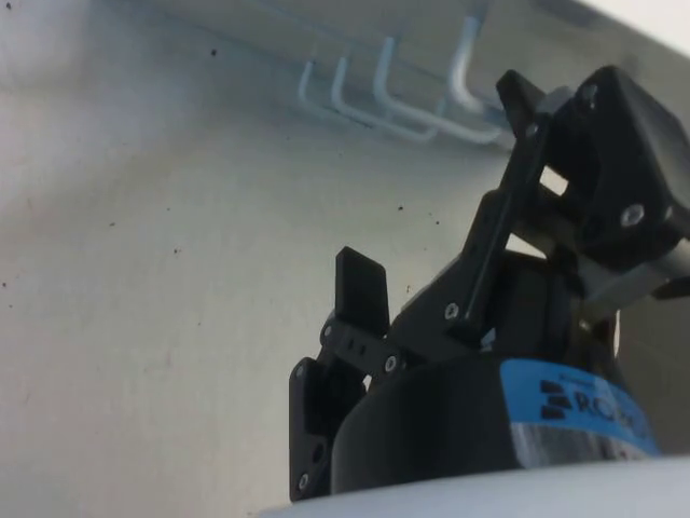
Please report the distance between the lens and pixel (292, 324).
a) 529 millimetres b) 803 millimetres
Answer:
a
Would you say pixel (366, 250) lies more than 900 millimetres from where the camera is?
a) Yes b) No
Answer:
b
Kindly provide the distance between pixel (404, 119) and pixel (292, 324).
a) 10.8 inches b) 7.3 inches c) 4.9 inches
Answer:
b
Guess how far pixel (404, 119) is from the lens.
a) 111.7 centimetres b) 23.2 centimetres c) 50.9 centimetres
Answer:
c
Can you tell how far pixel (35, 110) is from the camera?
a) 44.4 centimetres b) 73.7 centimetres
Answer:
a
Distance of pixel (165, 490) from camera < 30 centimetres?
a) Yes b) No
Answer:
b
